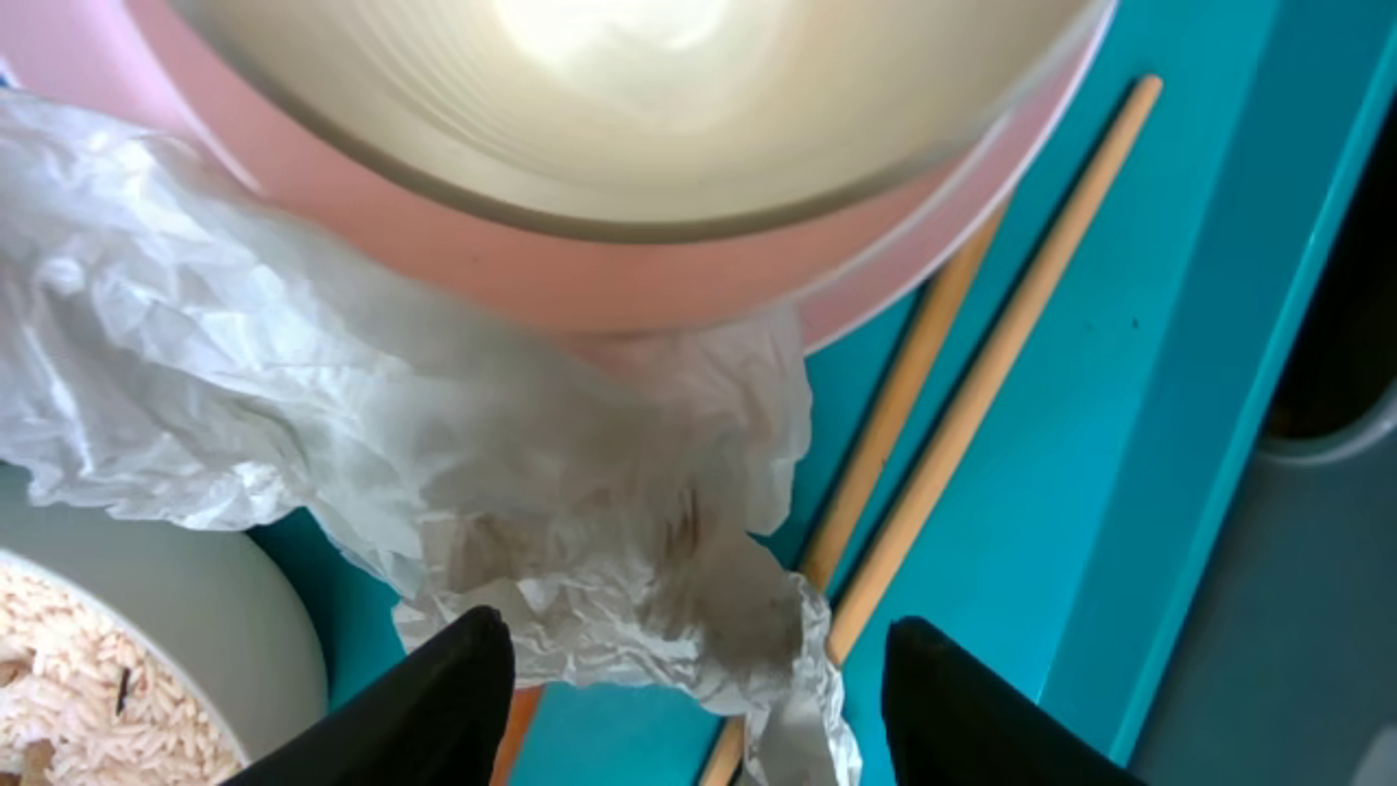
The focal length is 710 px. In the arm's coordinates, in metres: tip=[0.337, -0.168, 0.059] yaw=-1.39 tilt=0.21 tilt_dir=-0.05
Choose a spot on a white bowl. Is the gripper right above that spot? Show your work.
White bowl: pixel (190, 588)
Going straight down, the gripper lands at: (691, 620)
Error right in the image: about -0.088 m
Error up in the image: about -0.008 m, after correcting for the viewing angle (in raw pixels, the point is above the landing spot)
Image right, in the arm's axes = (cos(yaw), sin(yaw)) = (cos(-1.39), sin(-1.39)) = (0.180, -0.984)
Image up, in the arm's axes = (-sin(yaw), cos(yaw)) = (0.984, 0.180)
Move = error right * image right + error up * image up = -0.088 * (0.180, -0.984) + (-0.008) * (0.984, 0.180) = (-0.024, 0.085) m
New position = tip + move = (0.337, -0.168) + (-0.024, 0.085) = (0.313, -0.083) m
Distance to move = sqrt((-0.024)^2 + 0.085^2) = 0.088 m
Lined up (within 0.02 m)? 0.088 >= 0.02, so no
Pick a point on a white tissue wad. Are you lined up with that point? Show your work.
White tissue wad: pixel (245, 378)
Going straight down, the gripper lands at: (691, 620)
Error right in the image: about -0.060 m
Error up in the image: about 0.034 m
Image right, in the arm's axes = (cos(yaw), sin(yaw)) = (cos(-1.39), sin(-1.39)) = (0.180, -0.984)
Image up, in the arm's axes = (-sin(yaw), cos(yaw)) = (0.984, 0.180)
Move = error right * image right + error up * image up = -0.060 * (0.180, -0.984) + 0.034 * (0.984, 0.180) = (0.023, 0.065) m
New position = tip + move = (0.337, -0.168) + (0.023, 0.065) = (0.360, -0.103) m
Distance to move = sqrt(0.023^2 + 0.065^2) = 0.069 m
Lined up (within 0.02 m)? 0.069 >= 0.02, so no
